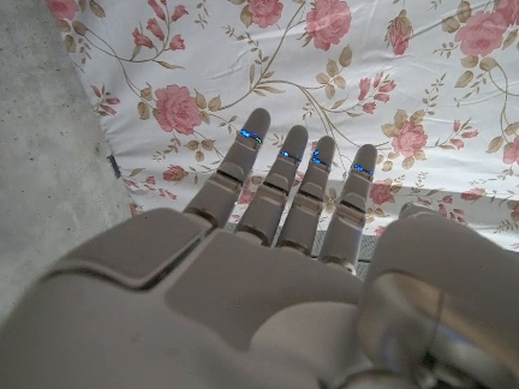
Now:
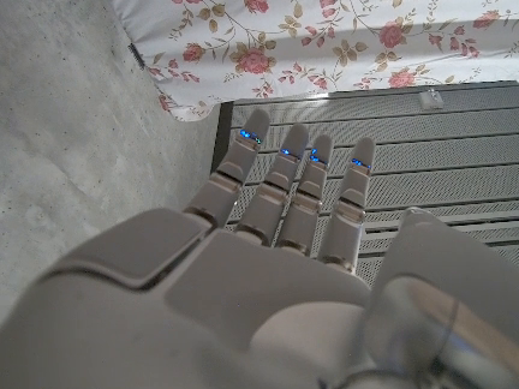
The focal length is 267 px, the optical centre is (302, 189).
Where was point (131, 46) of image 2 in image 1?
[110, 157]
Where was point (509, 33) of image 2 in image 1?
[496, 209]
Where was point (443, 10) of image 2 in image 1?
[432, 181]
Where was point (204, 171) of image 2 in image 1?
hidden
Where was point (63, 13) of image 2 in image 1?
[49, 115]
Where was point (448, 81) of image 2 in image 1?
hidden
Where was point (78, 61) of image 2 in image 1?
[50, 160]
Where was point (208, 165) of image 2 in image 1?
hidden
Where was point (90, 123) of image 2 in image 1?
[39, 225]
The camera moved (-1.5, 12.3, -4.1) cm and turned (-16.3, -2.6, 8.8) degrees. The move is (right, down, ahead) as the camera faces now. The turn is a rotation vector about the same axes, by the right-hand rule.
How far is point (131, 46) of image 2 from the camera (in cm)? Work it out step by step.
Match in image 1: (110, 157)
Lens distortion: small, but non-square pixels can throw off triangulation
Estimated depth ≈ 54.6 cm
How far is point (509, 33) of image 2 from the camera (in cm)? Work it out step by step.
Match in image 1: (496, 209)
Lens distortion: small, but non-square pixels can throw off triangulation
Estimated depth ≈ 55.0 cm
